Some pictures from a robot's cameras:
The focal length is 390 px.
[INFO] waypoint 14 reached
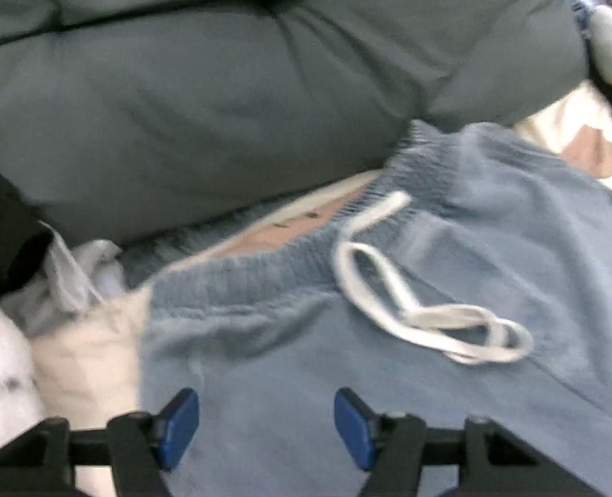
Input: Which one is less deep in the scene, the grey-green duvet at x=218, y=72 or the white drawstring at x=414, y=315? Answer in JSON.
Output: {"result": "white drawstring"}
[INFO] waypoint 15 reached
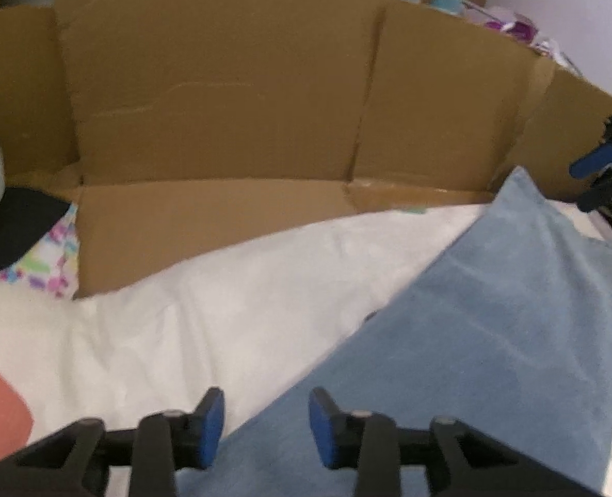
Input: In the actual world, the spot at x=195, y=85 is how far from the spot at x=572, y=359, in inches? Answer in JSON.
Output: {"result_in": 16.2}
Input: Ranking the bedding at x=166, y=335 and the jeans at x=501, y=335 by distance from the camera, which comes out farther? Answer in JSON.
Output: {"result": "jeans"}
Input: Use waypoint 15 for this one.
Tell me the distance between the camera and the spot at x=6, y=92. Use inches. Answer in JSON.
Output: {"result_in": 9.1}
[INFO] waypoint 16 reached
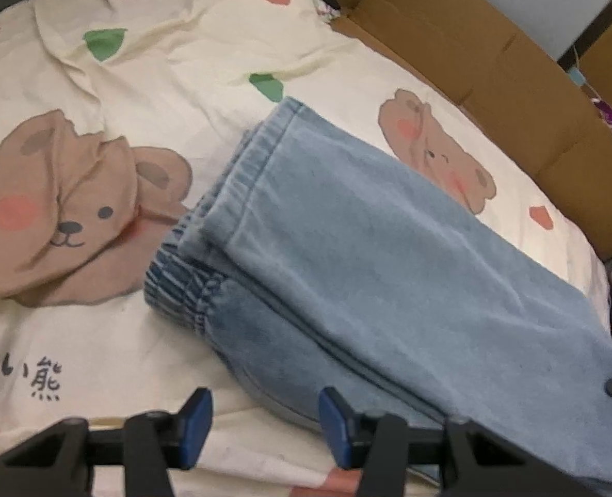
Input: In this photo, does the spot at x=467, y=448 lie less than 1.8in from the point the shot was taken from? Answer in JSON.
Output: {"result": false}
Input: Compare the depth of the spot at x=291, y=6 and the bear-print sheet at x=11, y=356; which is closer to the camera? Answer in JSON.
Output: {"result": "bear-print sheet at x=11, y=356"}
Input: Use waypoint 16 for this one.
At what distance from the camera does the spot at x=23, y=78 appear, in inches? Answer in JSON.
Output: {"result_in": 10.6}
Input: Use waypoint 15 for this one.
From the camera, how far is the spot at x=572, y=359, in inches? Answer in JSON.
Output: {"result_in": 10.1}
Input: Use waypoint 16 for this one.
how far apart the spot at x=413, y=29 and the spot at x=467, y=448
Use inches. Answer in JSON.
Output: {"result_in": 28.9}
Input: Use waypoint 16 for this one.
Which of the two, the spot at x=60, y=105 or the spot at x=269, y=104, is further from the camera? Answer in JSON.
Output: {"result": "spot at x=269, y=104"}
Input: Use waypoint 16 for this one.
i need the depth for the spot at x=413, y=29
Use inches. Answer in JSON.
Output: {"result_in": 24.6}
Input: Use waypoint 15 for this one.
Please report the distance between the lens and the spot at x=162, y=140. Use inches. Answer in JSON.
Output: {"result_in": 13.6}
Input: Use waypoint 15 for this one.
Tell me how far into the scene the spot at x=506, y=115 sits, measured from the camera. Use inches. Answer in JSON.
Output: {"result_in": 15.5}
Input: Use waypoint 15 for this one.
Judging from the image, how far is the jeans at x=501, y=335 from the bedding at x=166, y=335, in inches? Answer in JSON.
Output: {"result_in": 9.3}
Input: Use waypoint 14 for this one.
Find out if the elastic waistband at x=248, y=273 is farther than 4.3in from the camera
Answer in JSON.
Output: {"result": true}
